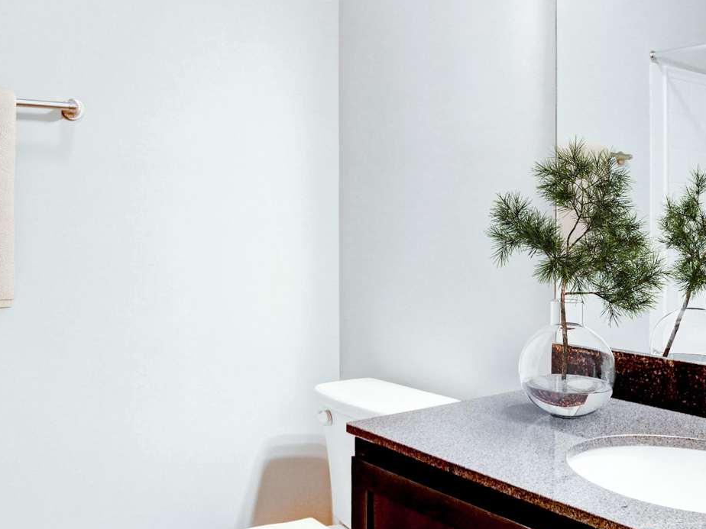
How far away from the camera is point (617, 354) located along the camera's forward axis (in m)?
1.49

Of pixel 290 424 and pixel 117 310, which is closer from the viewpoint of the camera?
pixel 117 310

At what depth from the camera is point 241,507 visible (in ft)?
6.95

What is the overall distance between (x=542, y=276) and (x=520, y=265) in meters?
0.29

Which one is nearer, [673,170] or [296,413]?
[673,170]

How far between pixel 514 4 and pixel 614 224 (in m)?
0.59

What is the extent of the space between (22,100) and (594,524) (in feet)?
4.91

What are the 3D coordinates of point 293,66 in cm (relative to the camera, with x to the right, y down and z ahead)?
(-18, -60, 216)

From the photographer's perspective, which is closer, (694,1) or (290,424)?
(694,1)

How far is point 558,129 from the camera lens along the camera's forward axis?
1.56 meters

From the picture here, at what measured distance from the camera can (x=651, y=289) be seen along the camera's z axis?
1386mm

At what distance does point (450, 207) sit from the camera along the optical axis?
1.87 m

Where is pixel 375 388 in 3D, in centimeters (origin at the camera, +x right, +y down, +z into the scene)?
(5, 33, 195)

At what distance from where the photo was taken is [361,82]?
2.16 metres

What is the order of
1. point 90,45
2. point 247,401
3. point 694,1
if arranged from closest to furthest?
1. point 694,1
2. point 90,45
3. point 247,401

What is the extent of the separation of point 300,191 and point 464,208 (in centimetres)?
57

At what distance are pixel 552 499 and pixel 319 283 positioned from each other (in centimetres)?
137

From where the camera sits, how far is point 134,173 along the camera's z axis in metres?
1.86

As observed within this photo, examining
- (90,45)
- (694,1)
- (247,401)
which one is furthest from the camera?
(247,401)

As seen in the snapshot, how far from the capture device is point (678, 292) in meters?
1.37

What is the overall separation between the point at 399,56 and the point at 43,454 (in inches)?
55.0

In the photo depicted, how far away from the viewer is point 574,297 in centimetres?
152

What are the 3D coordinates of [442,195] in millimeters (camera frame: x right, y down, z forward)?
(224, -180, 1894)
